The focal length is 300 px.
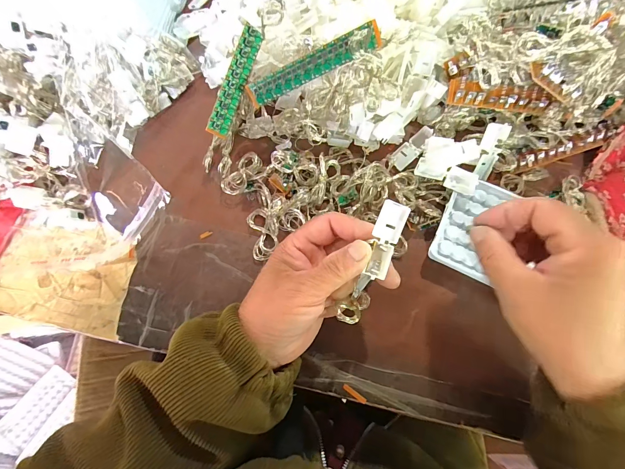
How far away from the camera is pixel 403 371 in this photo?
0.258 metres

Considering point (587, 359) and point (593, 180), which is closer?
point (587, 359)

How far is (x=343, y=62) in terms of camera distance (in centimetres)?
26.9

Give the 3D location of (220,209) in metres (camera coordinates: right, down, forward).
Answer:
(-0.091, -0.025, 0.298)

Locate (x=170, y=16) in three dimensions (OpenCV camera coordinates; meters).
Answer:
(-0.164, -0.253, 0.348)

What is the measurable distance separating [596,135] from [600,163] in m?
0.028

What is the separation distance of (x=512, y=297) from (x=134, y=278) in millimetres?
307

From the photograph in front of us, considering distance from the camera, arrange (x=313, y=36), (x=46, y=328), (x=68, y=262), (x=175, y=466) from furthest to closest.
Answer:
(x=46, y=328), (x=313, y=36), (x=68, y=262), (x=175, y=466)

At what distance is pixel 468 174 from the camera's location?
280 mm

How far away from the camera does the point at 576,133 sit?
30.2 cm

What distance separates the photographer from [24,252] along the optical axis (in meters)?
0.289

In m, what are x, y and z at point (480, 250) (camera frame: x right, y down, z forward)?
(0.121, 0.012, 0.216)

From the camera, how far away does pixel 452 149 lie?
0.285 meters

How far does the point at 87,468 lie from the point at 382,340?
0.734 feet

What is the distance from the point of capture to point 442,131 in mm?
321

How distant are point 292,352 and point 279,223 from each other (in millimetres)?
120

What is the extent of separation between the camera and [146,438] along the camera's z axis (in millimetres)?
193

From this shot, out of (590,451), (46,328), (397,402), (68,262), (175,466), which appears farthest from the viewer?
(46,328)

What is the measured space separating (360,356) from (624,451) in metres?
0.158

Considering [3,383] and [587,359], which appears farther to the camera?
[3,383]

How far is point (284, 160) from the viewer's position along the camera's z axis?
0.286 metres

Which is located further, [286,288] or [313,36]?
[313,36]

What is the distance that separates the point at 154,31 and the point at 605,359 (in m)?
0.467
